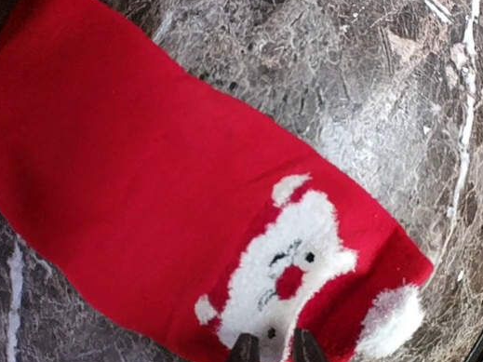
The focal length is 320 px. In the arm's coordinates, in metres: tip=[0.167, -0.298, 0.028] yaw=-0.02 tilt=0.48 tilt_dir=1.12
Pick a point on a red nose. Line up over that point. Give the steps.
Red nose: at (289, 281)
Going straight down, the gripper lands at: (270, 331)
Gap right in the picture ≈ 0.007 m
Gap up in the picture ≈ 0.017 m
Picture right, in the arm's axes = (cos(yaw), sin(yaw)) = (cos(-0.02), sin(-0.02)) = (1.000, -0.020)
Picture up, in the arm's axes = (-sin(yaw), cos(yaw)) = (0.020, 1.000)
Move = gap right × picture right + gap up × picture up = 0.007 × (1.000, -0.020) + 0.017 × (0.020, 1.000) = (0.007, 0.017) m
Target = tip + move = (0.167, -0.298) + (0.007, 0.017) = (0.174, -0.281) m
Length of the move = √(0.007² + 0.017²) = 0.018 m
Lined up before moving (within 0.02 m)? 0.018 < 0.02, so yes
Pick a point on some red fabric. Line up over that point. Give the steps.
Red fabric: at (130, 171)
Going straight down, the gripper lands at: (270, 331)
Gap right in the picture ≈ -0.042 m
Gap up in the picture ≈ 0.053 m
Picture right, in the arm's axes = (cos(yaw), sin(yaw)) = (cos(-0.02), sin(-0.02)) = (1.000, -0.020)
Picture up, in the arm's axes = (-sin(yaw), cos(yaw)) = (0.020, 1.000)
Move = gap right × picture right + gap up × picture up = -0.042 × (1.000, -0.020) + 0.053 × (0.020, 1.000) = (-0.041, 0.054) m
Target = tip + move = (0.167, -0.298) + (-0.041, 0.054) = (0.126, -0.244) m
Length of the move = √((-0.041)² + 0.054²) = 0.068 m
Lined up before moving (within 0.02 m)? 0.068 ≥ 0.02, so no
